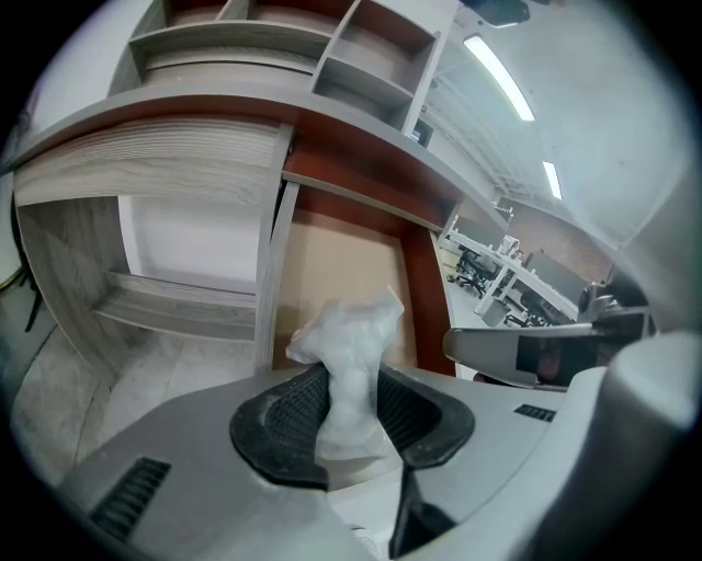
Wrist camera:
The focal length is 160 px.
The z-distance from the camera to the open drawer @ column 336, row 258 is 193 mm.
The distance of the open drawer @ column 336, row 258 from point column 384, row 287 is about 72 mm.
Of point column 336, row 147 and point column 451, row 277, the one in front from the camera's view is point column 336, row 147.
Point column 459, row 160 has a depth from the camera of 3055 mm.
In this image, the depth of point column 264, row 229 is roughly 144 mm.
The estimated distance from point column 451, row 277 to point column 336, row 147 is 3186 mm.
The range from the camera to point column 293, row 281 is 160 mm.
